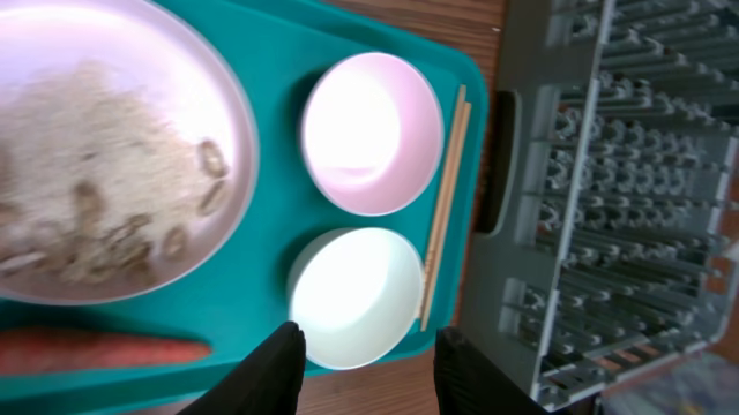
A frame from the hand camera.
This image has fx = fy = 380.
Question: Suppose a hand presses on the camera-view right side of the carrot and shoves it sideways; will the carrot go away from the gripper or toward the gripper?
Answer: away from the gripper

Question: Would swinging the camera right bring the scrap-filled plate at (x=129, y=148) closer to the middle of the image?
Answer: no

